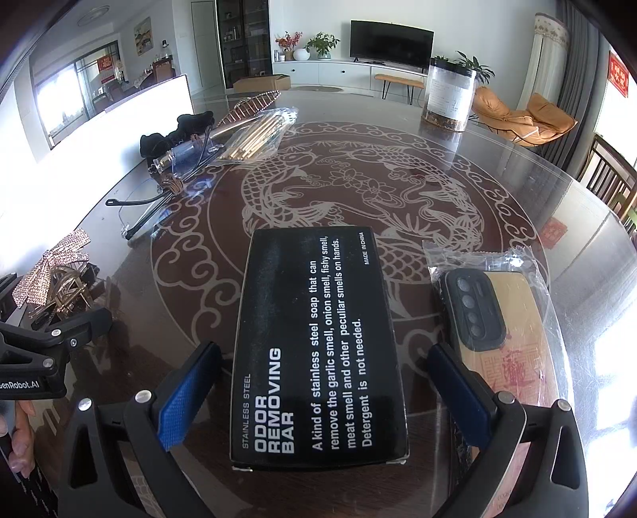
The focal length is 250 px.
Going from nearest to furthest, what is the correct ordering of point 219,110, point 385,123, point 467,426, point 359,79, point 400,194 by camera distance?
point 467,426 → point 400,194 → point 385,123 → point 219,110 → point 359,79

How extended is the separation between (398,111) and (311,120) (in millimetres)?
174

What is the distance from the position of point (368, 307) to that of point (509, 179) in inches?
11.82

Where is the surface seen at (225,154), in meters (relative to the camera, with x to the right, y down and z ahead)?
(-0.102, -0.124, 0.223)

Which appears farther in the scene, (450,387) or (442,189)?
(442,189)

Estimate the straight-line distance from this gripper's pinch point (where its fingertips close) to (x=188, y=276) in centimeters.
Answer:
9.8

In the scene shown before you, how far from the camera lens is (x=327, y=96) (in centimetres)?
41.1

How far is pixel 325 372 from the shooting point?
78 mm

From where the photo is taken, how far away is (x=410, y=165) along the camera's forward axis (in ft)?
0.755

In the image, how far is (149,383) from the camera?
0.337 feet

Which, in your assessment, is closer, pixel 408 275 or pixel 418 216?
pixel 408 275

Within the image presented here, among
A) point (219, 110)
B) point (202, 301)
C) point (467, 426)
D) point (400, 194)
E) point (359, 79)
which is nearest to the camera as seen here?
point (467, 426)

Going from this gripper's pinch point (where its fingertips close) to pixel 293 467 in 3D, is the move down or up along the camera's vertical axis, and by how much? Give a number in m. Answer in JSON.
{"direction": "down", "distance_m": 0.023}

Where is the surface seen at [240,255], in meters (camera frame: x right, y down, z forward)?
(-0.054, -0.011, 0.156)

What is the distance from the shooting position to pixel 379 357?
0.081 m

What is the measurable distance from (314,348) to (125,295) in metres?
0.151

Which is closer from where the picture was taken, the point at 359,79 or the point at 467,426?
the point at 467,426

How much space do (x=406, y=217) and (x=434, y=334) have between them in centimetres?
9.4

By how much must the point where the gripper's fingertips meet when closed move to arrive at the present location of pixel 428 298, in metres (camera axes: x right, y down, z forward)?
(0.063, -0.021, 0.007)

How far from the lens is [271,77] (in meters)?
2.059

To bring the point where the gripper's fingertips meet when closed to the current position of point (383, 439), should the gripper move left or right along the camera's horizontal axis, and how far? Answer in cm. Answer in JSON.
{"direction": "right", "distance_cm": 1.9}

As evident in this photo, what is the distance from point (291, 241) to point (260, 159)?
0.544ft

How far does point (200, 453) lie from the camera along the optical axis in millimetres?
84

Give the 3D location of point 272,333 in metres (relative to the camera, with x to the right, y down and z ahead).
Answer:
(-0.018, 0.022, 0.086)

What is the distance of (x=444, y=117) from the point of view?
307 mm

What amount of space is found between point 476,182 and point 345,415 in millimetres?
267

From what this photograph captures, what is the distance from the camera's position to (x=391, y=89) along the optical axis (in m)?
1.976
